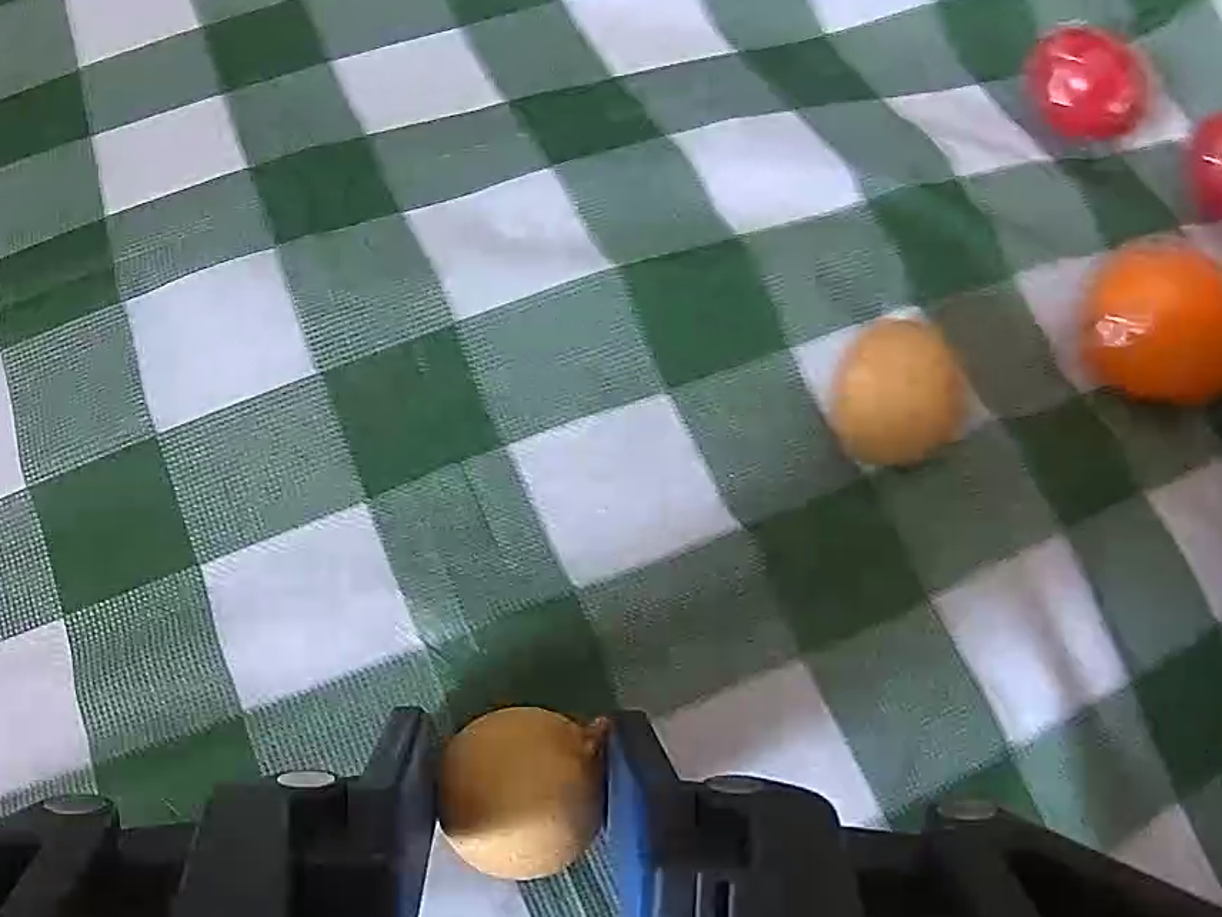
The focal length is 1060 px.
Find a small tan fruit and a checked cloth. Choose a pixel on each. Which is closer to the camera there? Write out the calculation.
Small tan fruit: at (520, 777), depth ~ 13.7 cm
Checked cloth: at (179, 146), depth ~ 22.7 cm
Compare the depths: 13.7 < 22.7
Closer: small tan fruit
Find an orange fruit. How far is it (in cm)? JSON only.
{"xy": [1169, 320], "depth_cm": 19.1}
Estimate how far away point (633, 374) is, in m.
0.201
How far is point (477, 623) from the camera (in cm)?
18.0
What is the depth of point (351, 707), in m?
0.173
